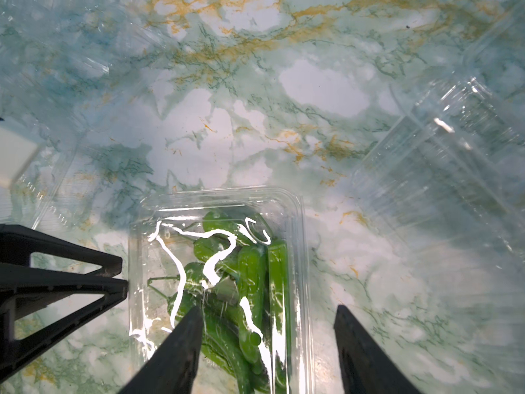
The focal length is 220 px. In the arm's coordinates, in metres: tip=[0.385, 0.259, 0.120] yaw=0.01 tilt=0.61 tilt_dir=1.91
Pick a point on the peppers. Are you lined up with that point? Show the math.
Peppers: at (252, 273)
Spot straight below the gripper: (285, 273)
Offset right in the picture: about -0.025 m
Offset up in the picture: about 0.000 m
Picture right, in the arm's axes = (cos(yaw), sin(yaw)) = (cos(0.01), sin(0.01)) = (1.000, 0.010)
Picture up, in the arm's axes = (-sin(yaw), cos(yaw)) = (-0.010, 1.000)
Move = offset right * picture right + offset up * picture up = -0.025 * (1.000, 0.010) + 0.000 * (-0.010, 1.000) = (-0.025, 0.000) m
Target = tip + move = (0.385, 0.259) + (-0.025, 0.000) = (0.360, 0.259) m
Length of the move = sqrt((-0.025)^2 + 0.000^2) = 0.025 m
Lined up (within 0.02 m)? 0.025 >= 0.02, so no
